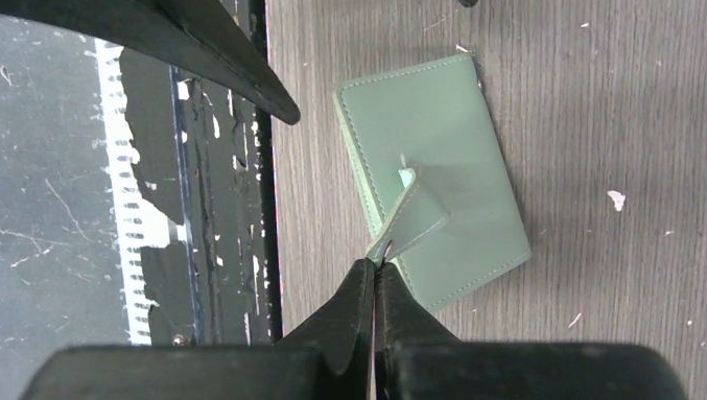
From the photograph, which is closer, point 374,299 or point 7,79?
point 374,299

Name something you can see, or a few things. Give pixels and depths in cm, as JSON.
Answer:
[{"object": "black base plate", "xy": [59, 169], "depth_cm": 35.5}]

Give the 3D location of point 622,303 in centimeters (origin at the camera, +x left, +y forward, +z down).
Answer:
(-13.3, 21.2, 5.1)

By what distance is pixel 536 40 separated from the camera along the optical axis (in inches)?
8.40

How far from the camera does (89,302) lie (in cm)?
36.3

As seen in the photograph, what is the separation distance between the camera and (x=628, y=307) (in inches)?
8.31

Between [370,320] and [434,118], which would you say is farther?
[434,118]

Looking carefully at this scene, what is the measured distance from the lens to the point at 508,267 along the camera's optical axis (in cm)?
20.9

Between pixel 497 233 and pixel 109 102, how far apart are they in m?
0.276

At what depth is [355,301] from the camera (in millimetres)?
105

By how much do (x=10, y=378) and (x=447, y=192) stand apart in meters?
0.448

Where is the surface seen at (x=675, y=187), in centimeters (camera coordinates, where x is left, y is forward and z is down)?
(-14.8, 19.7, -0.6)

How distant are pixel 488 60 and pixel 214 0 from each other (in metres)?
0.128

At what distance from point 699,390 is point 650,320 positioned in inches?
1.60

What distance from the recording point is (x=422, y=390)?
0.032 meters

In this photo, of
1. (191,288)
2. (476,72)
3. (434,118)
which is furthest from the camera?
(191,288)

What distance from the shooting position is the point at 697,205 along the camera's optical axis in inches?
7.64

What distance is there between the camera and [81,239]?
356mm
